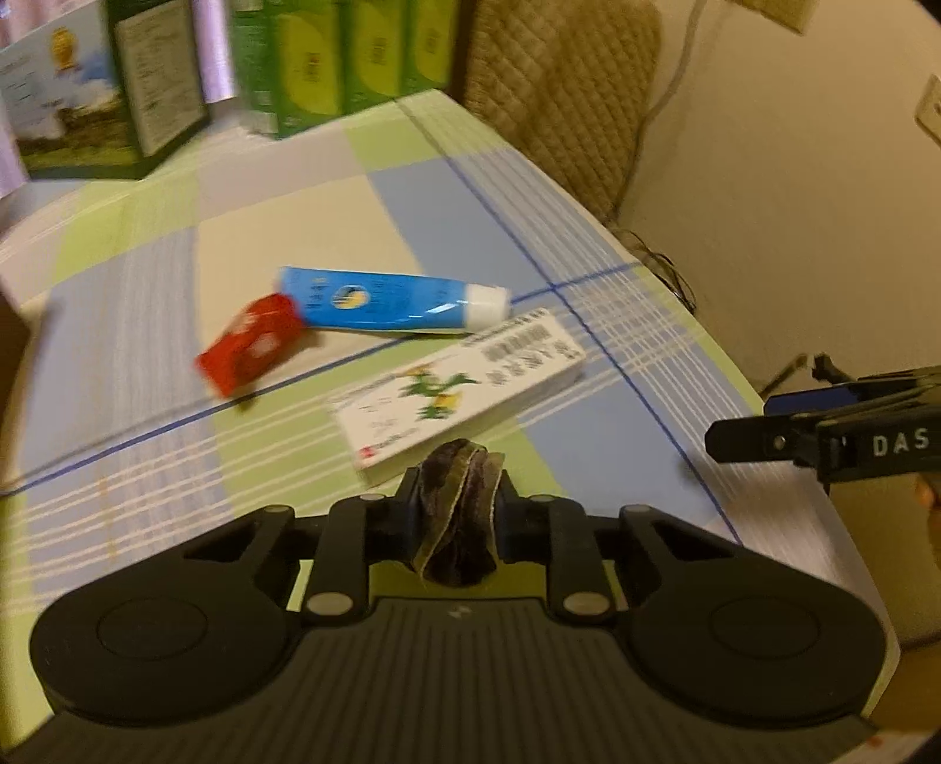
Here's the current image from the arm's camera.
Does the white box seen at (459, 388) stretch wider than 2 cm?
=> Yes.
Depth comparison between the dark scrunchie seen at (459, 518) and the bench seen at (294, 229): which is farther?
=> The bench.
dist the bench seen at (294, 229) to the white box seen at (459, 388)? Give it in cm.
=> 18.4 cm.
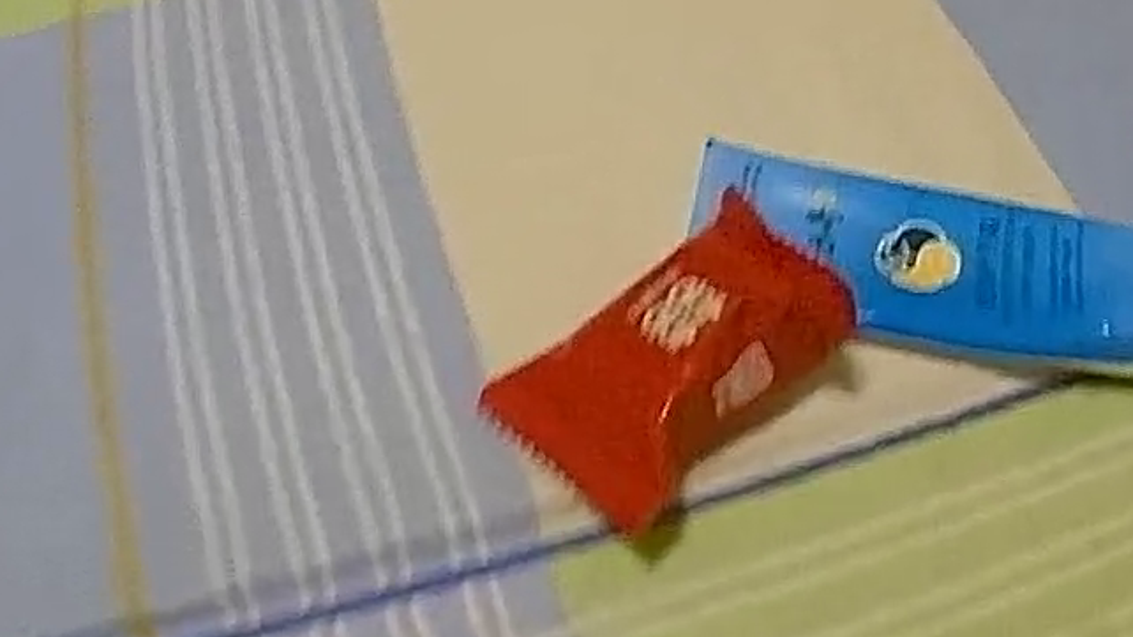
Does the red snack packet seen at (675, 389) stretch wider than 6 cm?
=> No.
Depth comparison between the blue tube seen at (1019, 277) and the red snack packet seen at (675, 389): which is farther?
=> The blue tube.
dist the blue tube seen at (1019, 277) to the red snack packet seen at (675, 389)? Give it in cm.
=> 8.8 cm.
